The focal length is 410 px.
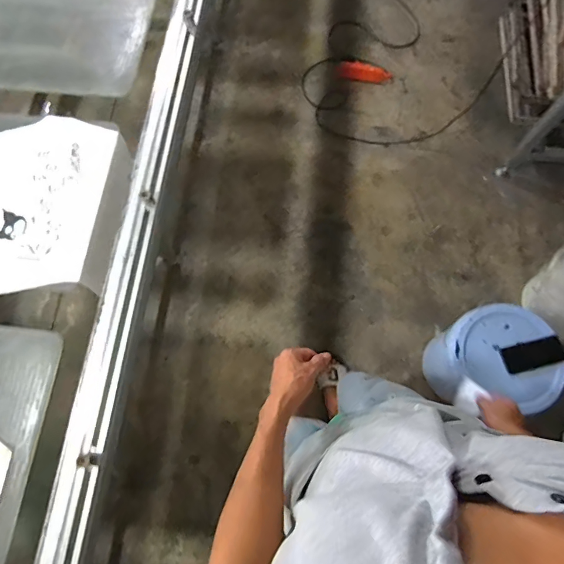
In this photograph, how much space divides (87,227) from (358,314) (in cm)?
99.3

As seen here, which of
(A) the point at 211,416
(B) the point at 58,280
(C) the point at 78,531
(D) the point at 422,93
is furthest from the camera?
(D) the point at 422,93

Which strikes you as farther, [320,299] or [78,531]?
[320,299]

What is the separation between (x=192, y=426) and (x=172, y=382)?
166 millimetres

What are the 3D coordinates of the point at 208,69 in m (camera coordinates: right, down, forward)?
(-0.319, -0.922, 1.736)

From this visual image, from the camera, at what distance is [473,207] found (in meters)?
1.582

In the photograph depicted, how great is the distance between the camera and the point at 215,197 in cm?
157.7

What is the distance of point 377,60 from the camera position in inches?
69.81

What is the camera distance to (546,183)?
157.5 cm

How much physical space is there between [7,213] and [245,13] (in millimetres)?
1489

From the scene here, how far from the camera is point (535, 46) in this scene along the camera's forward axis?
1.405 meters

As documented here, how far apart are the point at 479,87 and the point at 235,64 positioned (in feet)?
3.360

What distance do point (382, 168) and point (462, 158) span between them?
0.329 meters

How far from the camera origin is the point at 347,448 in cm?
46.4

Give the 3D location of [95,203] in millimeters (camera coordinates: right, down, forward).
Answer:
(-377, -158, 811)

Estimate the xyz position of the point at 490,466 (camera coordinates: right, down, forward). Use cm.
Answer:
(14.8, 13.1, 29.6)

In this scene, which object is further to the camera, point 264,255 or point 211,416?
point 264,255

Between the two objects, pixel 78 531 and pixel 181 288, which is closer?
pixel 78 531

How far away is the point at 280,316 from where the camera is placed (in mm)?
1486

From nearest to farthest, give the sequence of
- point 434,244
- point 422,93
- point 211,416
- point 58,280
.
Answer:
1. point 58,280
2. point 211,416
3. point 434,244
4. point 422,93

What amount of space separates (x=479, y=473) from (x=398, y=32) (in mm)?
1949

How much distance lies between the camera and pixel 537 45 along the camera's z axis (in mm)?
1391

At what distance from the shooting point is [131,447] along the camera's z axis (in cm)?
137.5
